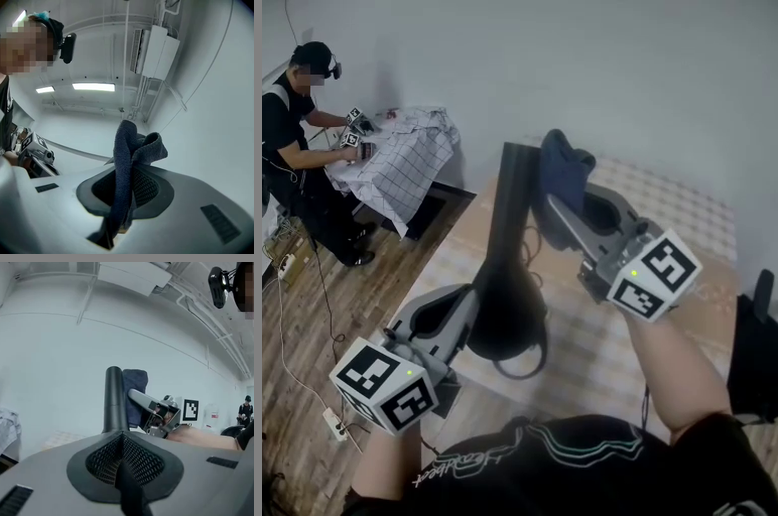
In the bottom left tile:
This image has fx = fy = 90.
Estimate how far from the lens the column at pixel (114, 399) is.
16.9cm.
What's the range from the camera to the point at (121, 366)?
113.7cm.
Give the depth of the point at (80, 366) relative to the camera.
98.4cm.
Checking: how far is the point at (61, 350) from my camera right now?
91.9cm.
